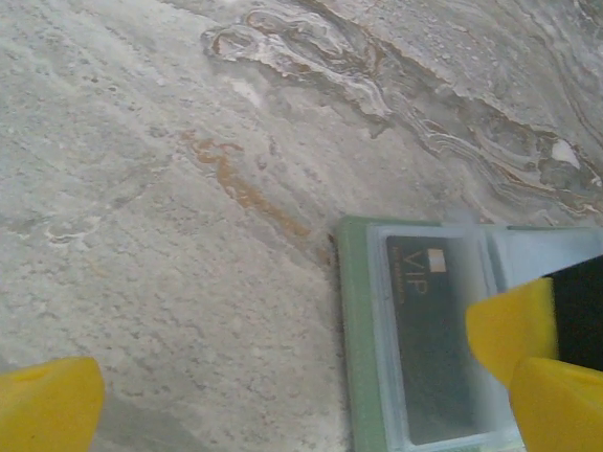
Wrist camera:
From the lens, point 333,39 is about 22.9 centimetres away.
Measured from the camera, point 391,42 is 24.2 centimetres away.
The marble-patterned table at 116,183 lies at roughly 16.7 centimetres from the camera.
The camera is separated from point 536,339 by 9.5 centimetres.
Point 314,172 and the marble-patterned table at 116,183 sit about 8.8 centimetres from each other.
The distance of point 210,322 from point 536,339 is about 11.3 centimetres.
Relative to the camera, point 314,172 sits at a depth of 19.7 centimetres.
